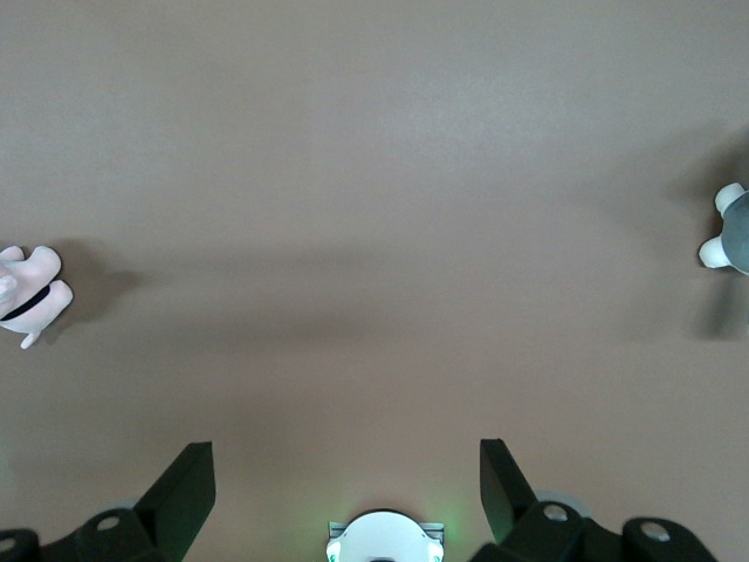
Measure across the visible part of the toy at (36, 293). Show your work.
Physical span ≈ 13.6 cm
Opposite edges: (36, 248), (36, 340)
Apparent span = 340 − 248 = 92 px
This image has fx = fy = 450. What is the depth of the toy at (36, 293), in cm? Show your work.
Depth = focal length × physical span / apparent span = 450 × 13.6 / 92 = 66.5 cm
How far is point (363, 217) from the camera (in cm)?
61.8
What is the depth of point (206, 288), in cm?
65.1
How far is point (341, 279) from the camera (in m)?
0.640
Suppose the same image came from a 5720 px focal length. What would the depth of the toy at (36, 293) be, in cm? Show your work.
Depth = focal length × physical span / apparent span = 5720 × 13.6 / 92 = 845.6 cm
